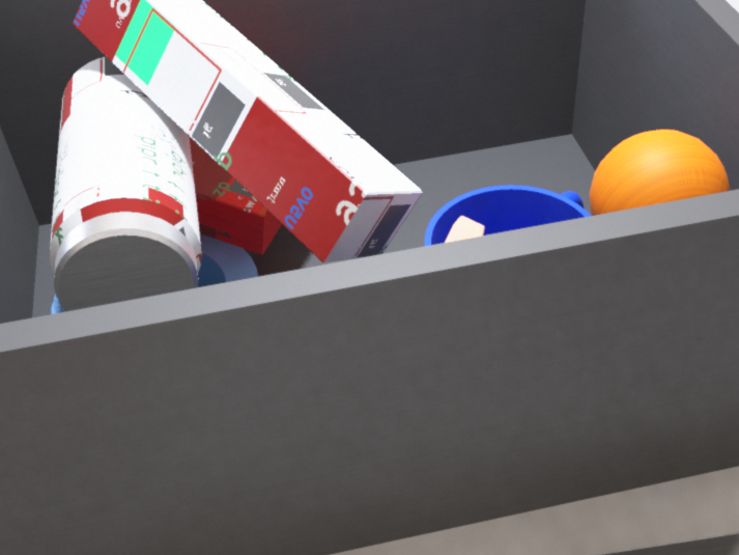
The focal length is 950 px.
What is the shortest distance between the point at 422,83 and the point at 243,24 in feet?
0.408

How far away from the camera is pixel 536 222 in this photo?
1.602 feet

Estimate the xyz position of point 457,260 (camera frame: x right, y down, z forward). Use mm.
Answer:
(32, -6, 340)

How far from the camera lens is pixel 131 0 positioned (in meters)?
0.456

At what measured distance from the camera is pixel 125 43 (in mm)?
460

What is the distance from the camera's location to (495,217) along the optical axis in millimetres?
490

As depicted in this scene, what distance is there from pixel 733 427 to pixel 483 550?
13.1 cm

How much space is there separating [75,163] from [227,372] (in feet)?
0.451

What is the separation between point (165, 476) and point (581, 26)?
0.403 m

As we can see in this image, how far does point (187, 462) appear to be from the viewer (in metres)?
0.380

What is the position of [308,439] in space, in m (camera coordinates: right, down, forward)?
(-0.025, 0.066, 0.386)

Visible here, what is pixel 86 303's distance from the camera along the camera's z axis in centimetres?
40.1

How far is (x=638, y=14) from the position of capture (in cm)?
53.2

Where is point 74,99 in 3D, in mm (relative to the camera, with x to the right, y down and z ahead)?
(-146, -88, 471)

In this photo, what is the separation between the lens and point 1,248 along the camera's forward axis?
534mm

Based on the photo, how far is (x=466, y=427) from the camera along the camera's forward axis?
402 millimetres

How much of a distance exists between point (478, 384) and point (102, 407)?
0.147 metres
